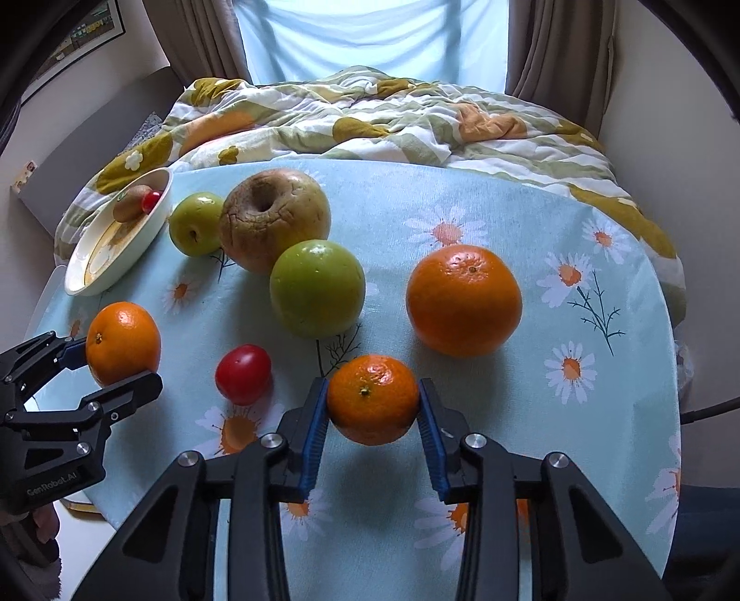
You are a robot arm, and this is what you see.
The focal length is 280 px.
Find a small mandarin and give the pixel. (373, 398)
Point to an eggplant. I can't see the eggplant here.
